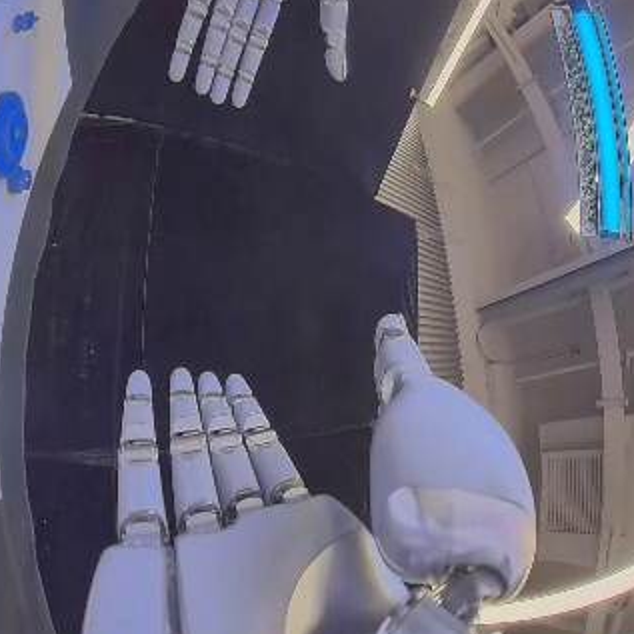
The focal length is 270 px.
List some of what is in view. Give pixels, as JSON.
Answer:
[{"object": "gear", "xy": [5, 133]}]

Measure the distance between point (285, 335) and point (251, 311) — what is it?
129mm

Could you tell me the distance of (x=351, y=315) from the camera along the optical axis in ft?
3.347

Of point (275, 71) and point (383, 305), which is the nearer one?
point (275, 71)

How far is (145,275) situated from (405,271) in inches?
41.81

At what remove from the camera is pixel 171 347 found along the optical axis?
2.304ft

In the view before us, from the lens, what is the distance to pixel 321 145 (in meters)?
0.962

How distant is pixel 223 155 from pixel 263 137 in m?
0.150

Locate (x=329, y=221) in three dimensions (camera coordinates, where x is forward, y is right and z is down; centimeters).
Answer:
(104.4, 4.8, -30.6)

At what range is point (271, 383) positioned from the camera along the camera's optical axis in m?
0.830

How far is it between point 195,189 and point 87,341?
496 mm

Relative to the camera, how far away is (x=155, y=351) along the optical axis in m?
0.675

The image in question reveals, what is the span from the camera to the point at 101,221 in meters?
0.607

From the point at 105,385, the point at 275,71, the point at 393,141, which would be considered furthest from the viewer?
the point at 393,141

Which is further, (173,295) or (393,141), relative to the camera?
(393,141)

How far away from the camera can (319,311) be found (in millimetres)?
955

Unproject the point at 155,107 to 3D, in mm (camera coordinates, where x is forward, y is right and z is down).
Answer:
(677, -514, -549)

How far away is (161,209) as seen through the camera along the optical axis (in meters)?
0.720
